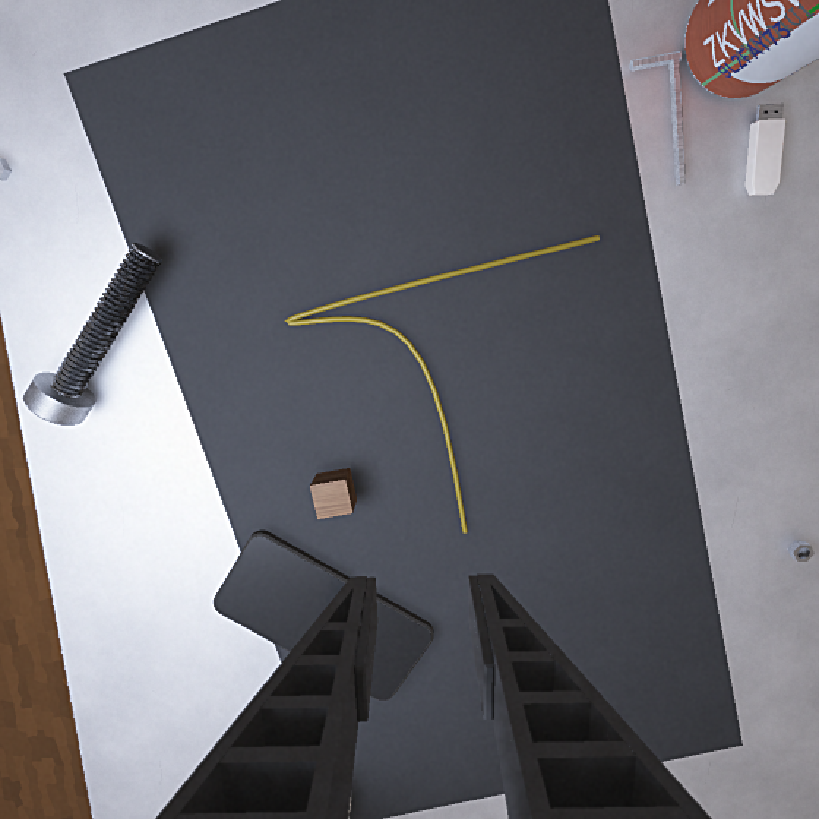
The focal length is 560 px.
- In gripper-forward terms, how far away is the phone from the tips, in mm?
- 237 millimeters
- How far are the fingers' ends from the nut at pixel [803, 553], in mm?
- 384 millimeters
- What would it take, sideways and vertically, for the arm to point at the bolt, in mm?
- left by 204 millimeters; up by 32 millimeters
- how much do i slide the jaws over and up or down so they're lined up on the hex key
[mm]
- right by 154 millimeters; up by 172 millimeters
